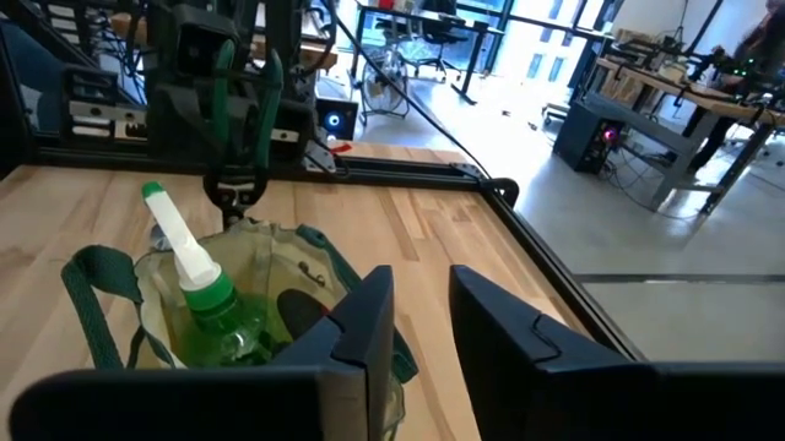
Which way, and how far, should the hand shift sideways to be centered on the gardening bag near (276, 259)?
left by 94 millimetres
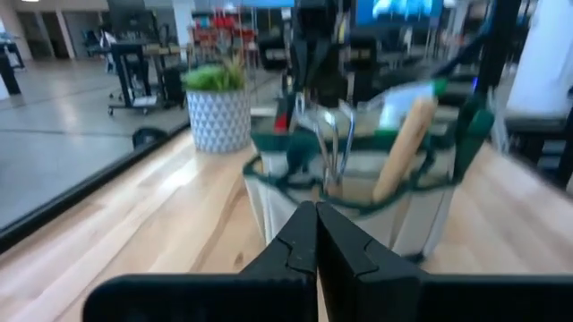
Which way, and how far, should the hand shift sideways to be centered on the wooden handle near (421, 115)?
right by 76 millimetres
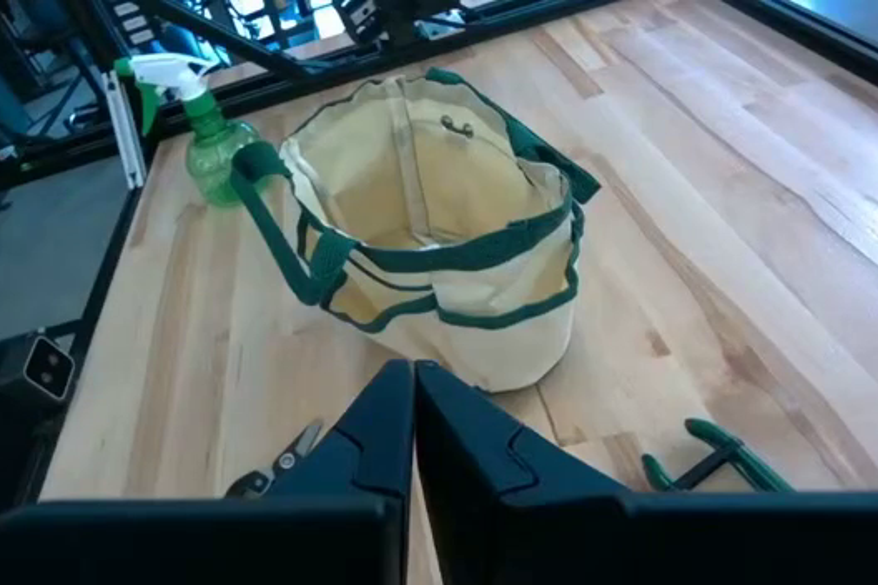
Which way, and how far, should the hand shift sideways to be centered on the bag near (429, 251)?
right by 17 millimetres
